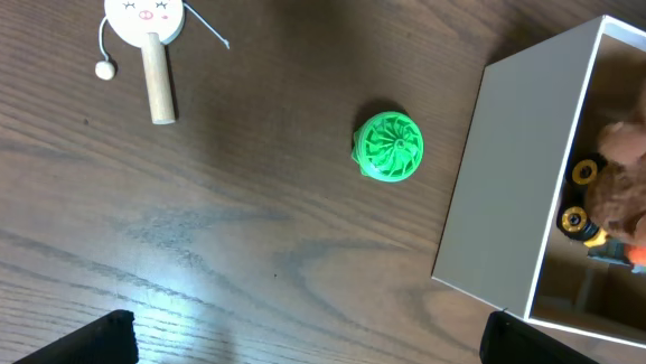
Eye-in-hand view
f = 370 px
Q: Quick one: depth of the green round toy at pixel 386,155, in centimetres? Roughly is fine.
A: 26
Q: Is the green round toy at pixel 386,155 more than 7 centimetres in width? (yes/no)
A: no
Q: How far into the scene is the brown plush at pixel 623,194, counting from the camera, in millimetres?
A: 243
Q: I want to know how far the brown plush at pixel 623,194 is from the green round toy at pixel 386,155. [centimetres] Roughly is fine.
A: 16
